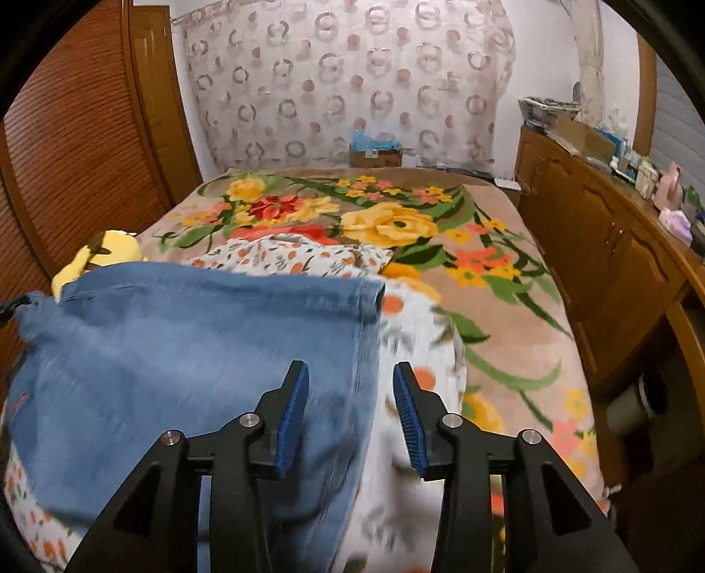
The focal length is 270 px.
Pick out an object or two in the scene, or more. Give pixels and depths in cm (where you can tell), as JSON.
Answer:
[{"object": "pants", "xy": [198, 353]}, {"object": "floral blanket", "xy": [397, 229], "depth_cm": 70.9}]

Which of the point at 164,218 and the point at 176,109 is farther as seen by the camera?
the point at 176,109

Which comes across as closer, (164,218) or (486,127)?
(164,218)

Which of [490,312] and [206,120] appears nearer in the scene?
[490,312]

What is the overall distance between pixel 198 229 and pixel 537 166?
1765 mm

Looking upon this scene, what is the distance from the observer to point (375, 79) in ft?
4.42

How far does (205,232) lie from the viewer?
0.75m

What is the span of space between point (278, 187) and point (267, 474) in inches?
43.39

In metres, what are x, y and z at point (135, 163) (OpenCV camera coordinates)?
(-0.962, -0.603, 0.832)

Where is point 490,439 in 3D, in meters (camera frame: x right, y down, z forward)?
(0.043, 0.043, 0.068)

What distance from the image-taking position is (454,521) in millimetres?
42

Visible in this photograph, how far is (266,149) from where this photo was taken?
1771mm

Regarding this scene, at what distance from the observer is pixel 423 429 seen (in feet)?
0.24

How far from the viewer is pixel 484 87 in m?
1.22

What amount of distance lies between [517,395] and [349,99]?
187.2 centimetres

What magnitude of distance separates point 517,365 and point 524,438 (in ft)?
1.22

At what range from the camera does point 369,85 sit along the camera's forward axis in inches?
54.57

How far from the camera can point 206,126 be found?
1.62 m
